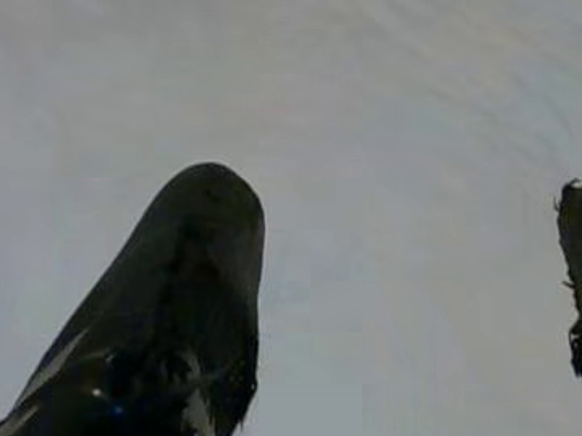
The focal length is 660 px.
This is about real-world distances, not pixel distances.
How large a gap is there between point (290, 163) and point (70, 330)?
30.3 centimetres

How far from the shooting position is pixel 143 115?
42.7cm

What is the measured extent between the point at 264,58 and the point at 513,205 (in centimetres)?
21.2

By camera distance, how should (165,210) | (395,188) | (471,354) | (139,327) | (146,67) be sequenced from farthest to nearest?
(146,67) > (395,188) > (471,354) > (165,210) > (139,327)

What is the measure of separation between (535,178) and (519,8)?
0.17m

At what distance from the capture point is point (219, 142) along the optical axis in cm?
39.4

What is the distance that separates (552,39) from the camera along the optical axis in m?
0.41

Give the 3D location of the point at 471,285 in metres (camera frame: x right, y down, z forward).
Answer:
(0.080, 0.030, 0.290)

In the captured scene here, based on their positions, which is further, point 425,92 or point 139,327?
point 425,92

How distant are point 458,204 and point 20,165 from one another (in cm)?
26.2

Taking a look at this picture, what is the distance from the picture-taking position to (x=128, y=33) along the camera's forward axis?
0.51 m

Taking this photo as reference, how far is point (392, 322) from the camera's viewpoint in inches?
11.26

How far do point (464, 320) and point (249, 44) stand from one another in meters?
0.27

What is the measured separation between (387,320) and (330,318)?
25mm

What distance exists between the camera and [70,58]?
0.49 meters

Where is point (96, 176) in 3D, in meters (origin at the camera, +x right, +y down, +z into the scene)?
(-0.111, -0.024, 0.392)

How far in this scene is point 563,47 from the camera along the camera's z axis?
1.319 feet

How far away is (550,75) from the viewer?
0.38 meters

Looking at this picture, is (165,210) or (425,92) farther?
(425,92)

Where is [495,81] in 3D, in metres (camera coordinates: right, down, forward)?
(0.126, -0.083, 0.388)

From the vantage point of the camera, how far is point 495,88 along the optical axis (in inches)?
15.13

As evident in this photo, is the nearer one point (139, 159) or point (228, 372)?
point (228, 372)

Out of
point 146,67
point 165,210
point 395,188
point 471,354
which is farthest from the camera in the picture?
point 146,67
